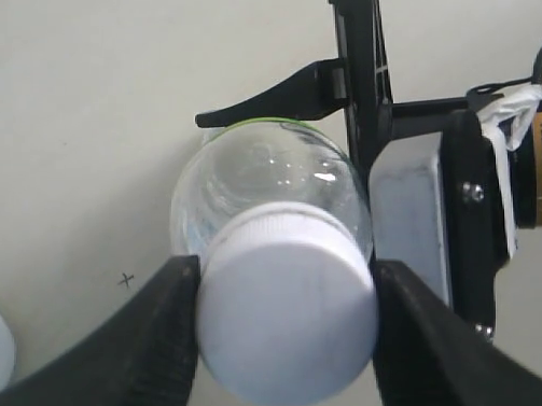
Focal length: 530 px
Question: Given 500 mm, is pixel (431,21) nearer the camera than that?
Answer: Yes

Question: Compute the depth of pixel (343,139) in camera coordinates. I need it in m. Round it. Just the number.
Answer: 0.35

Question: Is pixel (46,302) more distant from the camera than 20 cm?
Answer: Yes

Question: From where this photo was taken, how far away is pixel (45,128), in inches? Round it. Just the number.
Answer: 13

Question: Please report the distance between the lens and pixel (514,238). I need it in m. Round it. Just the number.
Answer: 0.19

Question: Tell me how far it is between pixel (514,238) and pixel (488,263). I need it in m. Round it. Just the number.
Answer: 0.03

